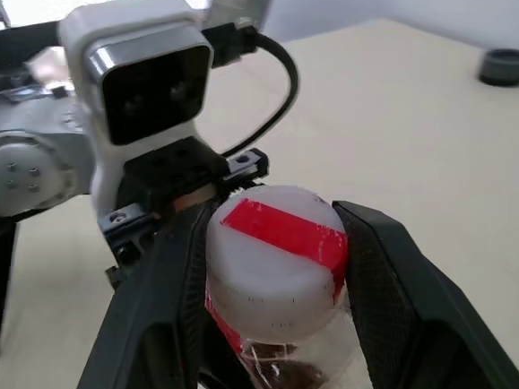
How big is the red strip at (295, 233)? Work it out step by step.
Physical size: about 2.9 cm
Endpoints: (235, 207), (346, 256)
Apparent size = sqrt((346 - 235)^2 + (256 - 207)^2) = 121 px
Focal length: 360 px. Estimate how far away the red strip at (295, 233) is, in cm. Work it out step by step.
Depth = focal length * physical size / apparent size = 360 * 2.9 / 121 = 8.6 cm
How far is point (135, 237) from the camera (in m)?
0.132
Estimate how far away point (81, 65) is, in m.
0.115
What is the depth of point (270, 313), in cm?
7.8
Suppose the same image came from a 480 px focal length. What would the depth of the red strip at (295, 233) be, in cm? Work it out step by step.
Depth = focal length * physical size / apparent size = 480 * 2.9 / 121 = 11.5 cm
